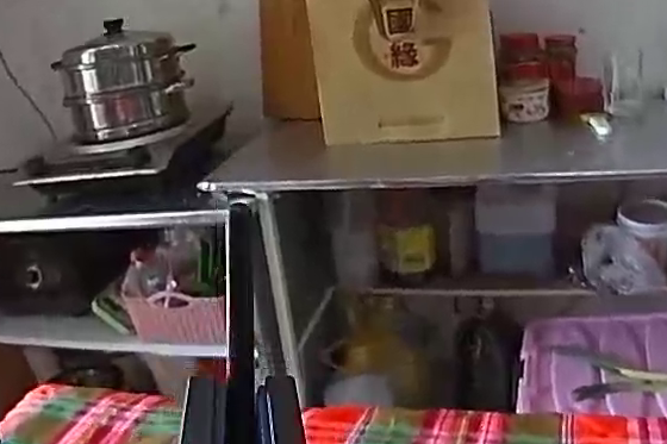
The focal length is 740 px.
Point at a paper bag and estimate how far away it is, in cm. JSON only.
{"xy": [399, 31], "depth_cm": 117.3}
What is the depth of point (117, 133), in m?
1.360
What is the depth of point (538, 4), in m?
1.307
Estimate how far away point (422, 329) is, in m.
1.525
